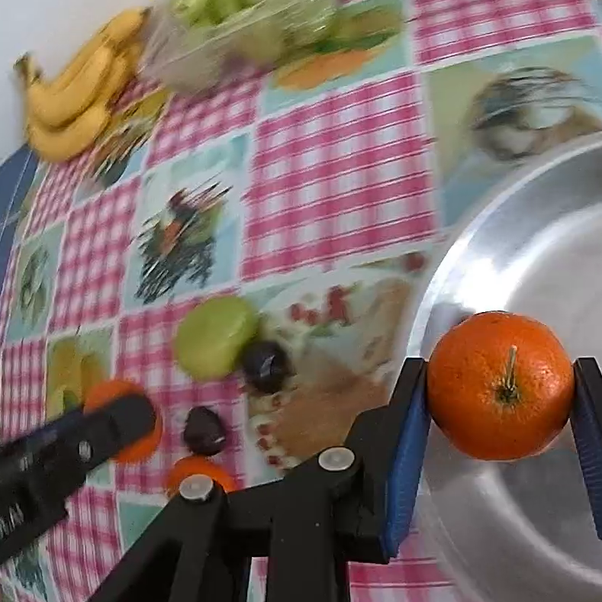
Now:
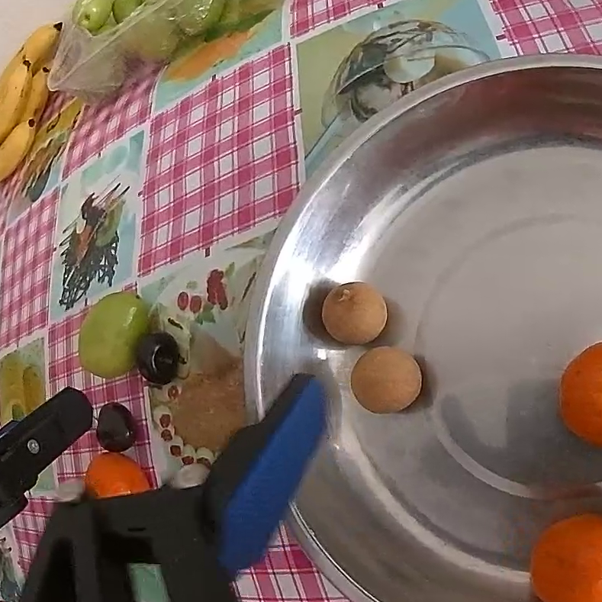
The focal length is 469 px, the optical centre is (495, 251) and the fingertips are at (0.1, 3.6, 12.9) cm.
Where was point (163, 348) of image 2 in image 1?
[277, 357]
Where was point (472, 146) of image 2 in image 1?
out of view
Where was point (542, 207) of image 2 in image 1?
out of view
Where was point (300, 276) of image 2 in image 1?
[450, 303]
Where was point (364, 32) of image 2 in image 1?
[494, 71]
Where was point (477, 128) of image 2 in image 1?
out of view
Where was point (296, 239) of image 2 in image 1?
[450, 267]
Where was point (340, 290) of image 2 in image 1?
[492, 320]
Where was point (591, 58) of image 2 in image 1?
out of view
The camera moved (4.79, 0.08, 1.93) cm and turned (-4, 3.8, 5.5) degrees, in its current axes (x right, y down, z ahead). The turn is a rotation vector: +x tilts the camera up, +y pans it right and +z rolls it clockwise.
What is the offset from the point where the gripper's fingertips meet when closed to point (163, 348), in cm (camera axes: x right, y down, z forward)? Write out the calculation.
In image 1: (277, 357)
Lens distortion: too large to triangulate
Depth ≈ 18.8 cm
Right of the camera ≈ -16.6 cm
Down from the camera ≈ 4.9 cm
Offset = (right, down, depth) - fingertips = (-16.6, 4.9, 18.8) - (0.1, 3.6, 12.9) = (-16.7, 1.3, 5.9) cm
Between the fingers? no
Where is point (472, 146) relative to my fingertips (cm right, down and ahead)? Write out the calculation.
In image 1: out of view, so can't triangulate
Depth ≈ 20.4 cm
Right of the camera = (x - centre x) · depth / focal length = (472 - 495) · 20.4 / 469 = -1.0 cm
Down from the camera = (y - centre y) · depth / focal length = (146 - 251) · 20.4 / 469 = -4.6 cm
Offset = (right, down, depth) - fingertips = (-1.0, -4.6, 20.4) - (0.1, 3.6, 12.9) = (-1.1, -8.2, 7.5) cm
Between the fingers? no
